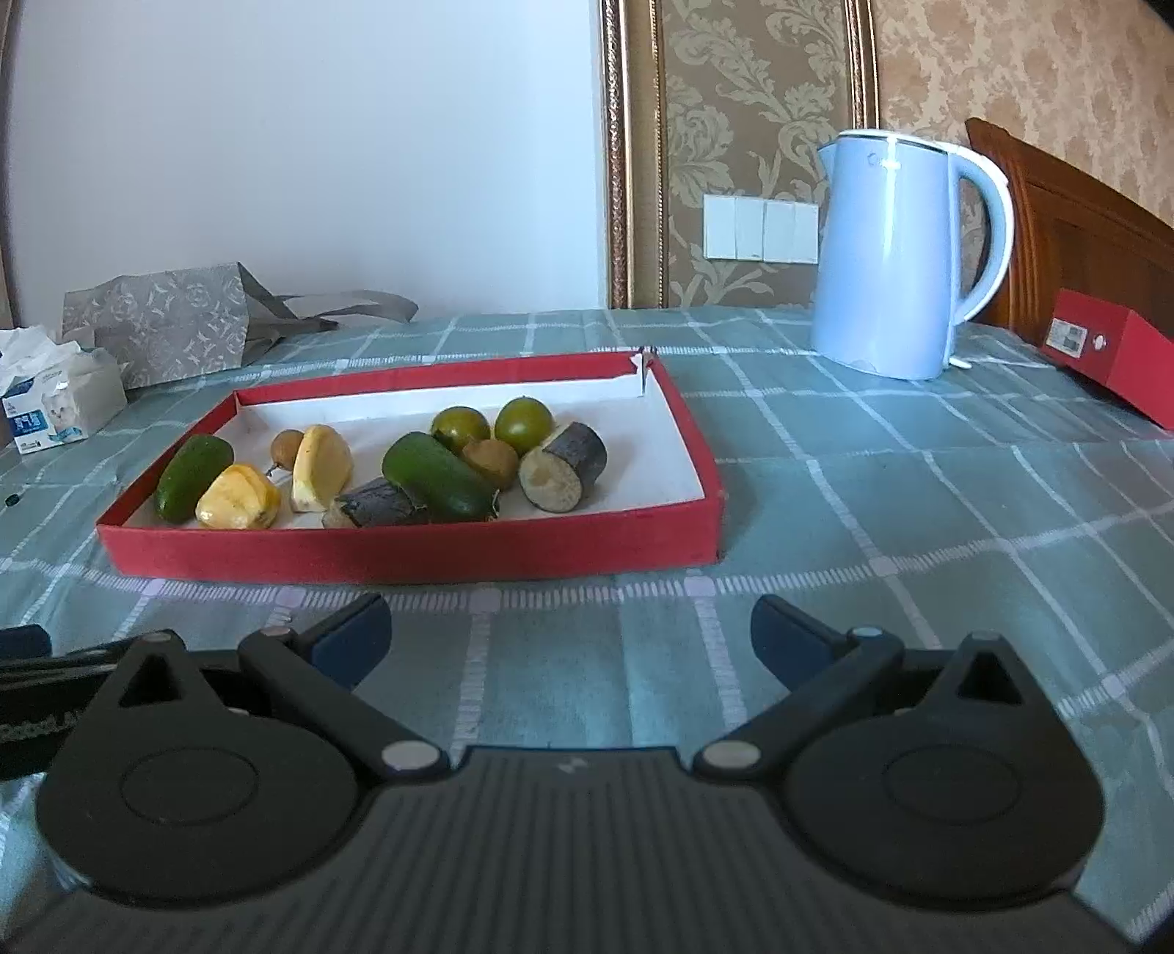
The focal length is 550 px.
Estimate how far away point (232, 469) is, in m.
0.256
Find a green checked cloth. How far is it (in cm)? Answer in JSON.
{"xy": [1004, 498], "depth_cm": 26.2}
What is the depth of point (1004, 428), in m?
0.346
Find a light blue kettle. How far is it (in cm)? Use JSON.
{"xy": [890, 306], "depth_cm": 42.9}
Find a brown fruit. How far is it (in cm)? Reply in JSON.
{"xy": [491, 459], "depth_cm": 27.2}
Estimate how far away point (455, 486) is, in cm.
24.7
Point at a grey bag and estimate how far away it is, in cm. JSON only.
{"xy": [169, 326], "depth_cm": 48.1}
